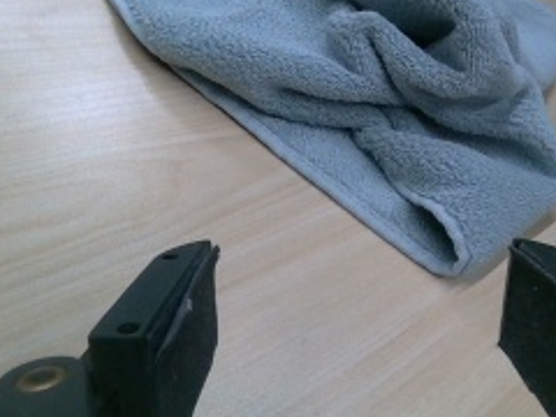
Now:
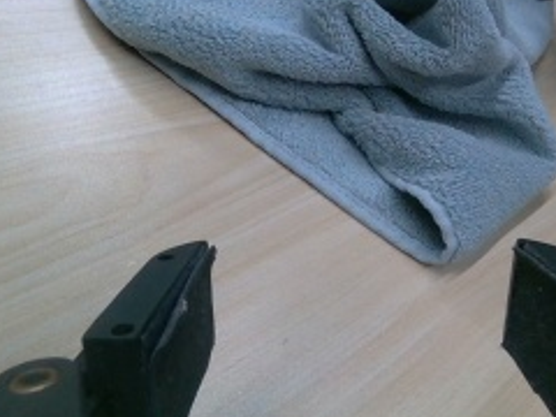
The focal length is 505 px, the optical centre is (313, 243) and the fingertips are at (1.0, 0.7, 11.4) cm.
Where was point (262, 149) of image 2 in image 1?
[285, 162]
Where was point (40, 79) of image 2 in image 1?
[80, 91]
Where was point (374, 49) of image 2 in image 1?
[393, 71]
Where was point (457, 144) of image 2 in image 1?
[470, 163]
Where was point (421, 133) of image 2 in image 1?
[436, 151]
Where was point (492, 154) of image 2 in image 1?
[504, 172]
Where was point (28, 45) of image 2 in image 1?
[70, 58]
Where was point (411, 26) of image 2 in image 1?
[429, 51]
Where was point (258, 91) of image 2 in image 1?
[283, 107]
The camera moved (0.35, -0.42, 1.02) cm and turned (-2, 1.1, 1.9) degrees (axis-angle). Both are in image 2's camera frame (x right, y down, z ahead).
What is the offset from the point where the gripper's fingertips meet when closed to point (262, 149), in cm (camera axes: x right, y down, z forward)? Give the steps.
Same point in image 1: (285, 162)
Lens distortion: small
With the camera's turn undone = (285, 162) rotated by (2, -1.1, -1.9) degrees = (272, 145)
Disparity in x = 272 - 262 = 10 px
Pixels from centre = 272 - 313 = -41 px
Depth = (focal length * move right - pixels from centre * move ahead) / disparity = (505 * 0.35 - (-41) * 1.02) / 10 = (176.75 - (-41.82)) / 10 = 218.57 / 10 = 21.9 cm
Right of the camera = (x - centre x) * depth / focal length = (262 - 313) * 21.9 / 505 = -2.2 cm
Down from the camera = (y - centre y) * depth / focal length = (149 - 243) * 21.9 / 505 = -4.1 cm
Offset = (right, down, depth) - fingertips = (-2.2, -4.1, 21.9) - (1.0, 0.7, 11.4) = (-3.2, -4.8, 10.5) cm
Would closing now pinch that exact spot? no
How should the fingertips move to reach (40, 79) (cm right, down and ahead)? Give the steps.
Same point in image 1: (80, 91)
Lens distortion: small
With the camera's turn undone = (80, 91) rotated by (2, -1.1, -1.9) degrees = (60, 78)
Disparity in x = 60 - 40 = 20 px
Pixels from centre = 60 - 313 = -253 px
Depth = (focal length * move right - pixels from centre * move ahead) / disparity = (505 * 0.35 - (-253) * 1.02) / 20 = (176.75 - (-258.06)) / 20 = 434.81 / 20 = 21.7 cm
Right of the camera: about -11.8 cm
Down from the camera: about -7.2 cm
Offset = (right, down, depth) - fingertips = (-11.8, -7.2, 21.7) - (1.0, 0.7, 11.4) = (-12.8, -7.9, 10.3) cm
Would closing now pinch that exact spot? no
